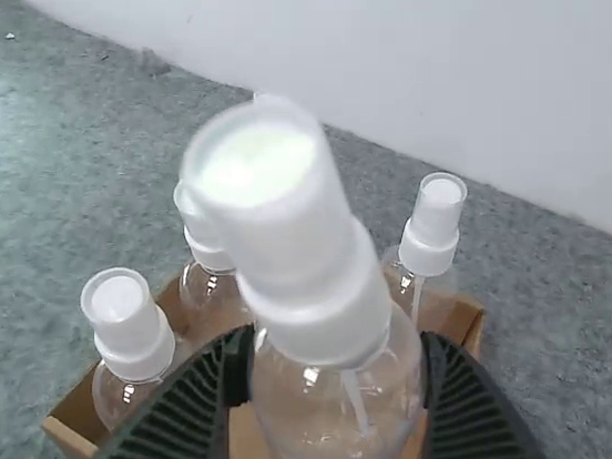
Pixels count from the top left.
Camera distance of point (408, 114)?
1. 69.8 cm 2. 42.0 cm
2
Work out how far point (379, 136) is from the camera's viewpoint.
1. 25.9 cm 2. 135.3 cm 3. 77.9 cm 4. 44.9 cm
4
What distance is point (71, 421) from the camera at?
1. 22.9 cm 2. 15.8 cm
1
Tell me the distance from the viewpoint to point (522, 110).
1. 19.0 cm 2. 137.6 cm 3. 71.2 cm 4. 36.8 cm
4
Less than 60 cm between the lens and point (539, 256)?
1. No 2. Yes
2
What depth would a depth sensor at the camera report for point (394, 222)?
1. 76.7 cm 2. 38.3 cm
2
